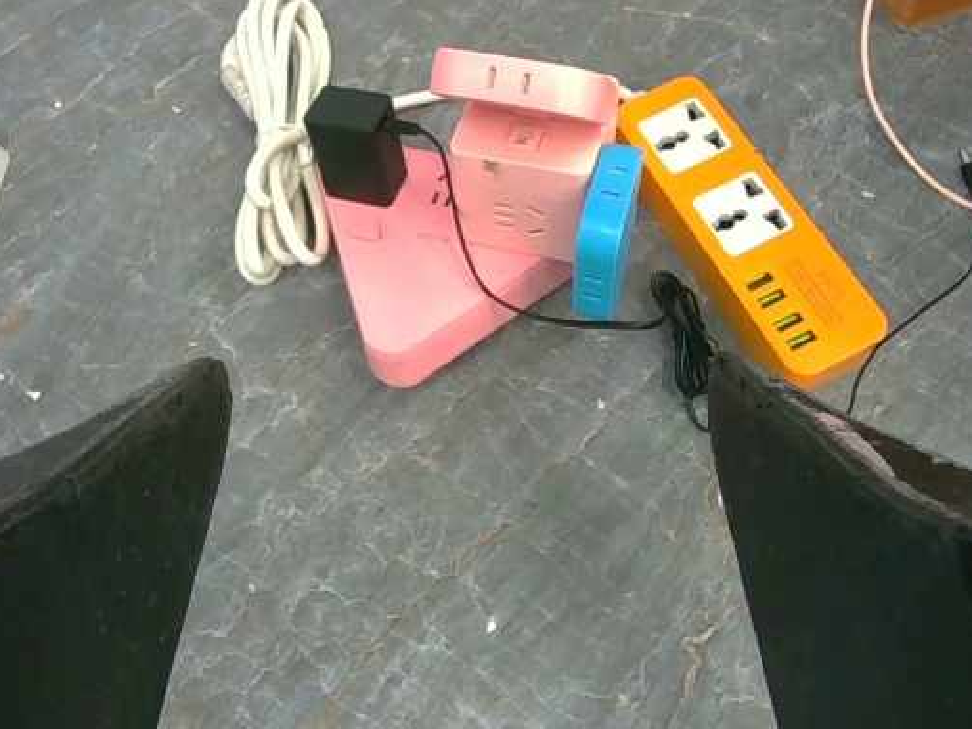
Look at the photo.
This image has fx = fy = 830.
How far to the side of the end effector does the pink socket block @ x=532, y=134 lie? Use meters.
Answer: 0.025 m right
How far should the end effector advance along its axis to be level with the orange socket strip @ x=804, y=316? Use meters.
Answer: approx. 0.126 m
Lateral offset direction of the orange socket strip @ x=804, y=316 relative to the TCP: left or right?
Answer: right
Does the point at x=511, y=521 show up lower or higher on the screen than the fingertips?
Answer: lower
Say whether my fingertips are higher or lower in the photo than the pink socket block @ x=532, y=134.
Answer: lower
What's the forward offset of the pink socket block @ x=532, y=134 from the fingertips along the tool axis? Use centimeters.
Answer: approx. 16.9 cm
